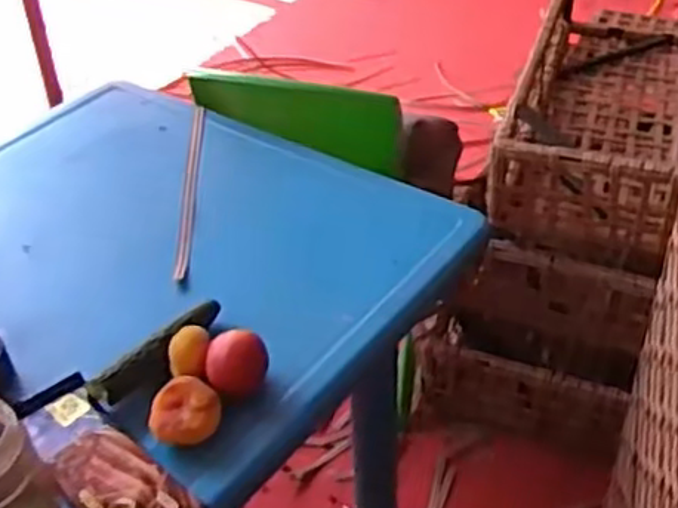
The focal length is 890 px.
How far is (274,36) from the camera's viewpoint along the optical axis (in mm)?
2162

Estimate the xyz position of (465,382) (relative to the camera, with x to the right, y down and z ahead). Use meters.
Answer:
(0.186, 0.188, 1.283)

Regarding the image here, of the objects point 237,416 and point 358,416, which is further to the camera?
point 358,416

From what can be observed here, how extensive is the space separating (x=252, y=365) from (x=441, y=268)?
0.236m

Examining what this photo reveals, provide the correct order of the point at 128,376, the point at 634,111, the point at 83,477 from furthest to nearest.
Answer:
the point at 634,111 > the point at 128,376 > the point at 83,477

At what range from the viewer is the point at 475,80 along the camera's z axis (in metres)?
2.032

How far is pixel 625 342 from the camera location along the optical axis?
1241 millimetres

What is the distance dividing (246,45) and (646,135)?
104.7 centimetres

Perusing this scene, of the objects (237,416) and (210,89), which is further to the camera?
(210,89)

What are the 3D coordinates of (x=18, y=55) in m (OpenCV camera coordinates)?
(-0.740, -0.460, 2.198)

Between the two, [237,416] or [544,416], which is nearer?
[237,416]

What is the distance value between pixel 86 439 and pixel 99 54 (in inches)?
55.58

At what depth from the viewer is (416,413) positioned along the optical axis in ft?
4.349

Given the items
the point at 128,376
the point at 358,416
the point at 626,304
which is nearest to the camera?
the point at 128,376

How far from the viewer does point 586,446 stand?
1.223m

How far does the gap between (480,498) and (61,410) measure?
0.679m

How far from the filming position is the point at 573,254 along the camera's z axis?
1228 mm

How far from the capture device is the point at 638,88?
1.462m

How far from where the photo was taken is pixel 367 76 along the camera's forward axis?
6.757ft

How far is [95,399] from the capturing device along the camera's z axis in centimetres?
74.8

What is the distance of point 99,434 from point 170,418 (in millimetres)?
56

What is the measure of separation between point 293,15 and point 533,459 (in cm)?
140.3

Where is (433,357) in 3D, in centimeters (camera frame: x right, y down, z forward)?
(13.9, 15.2, 129.3)
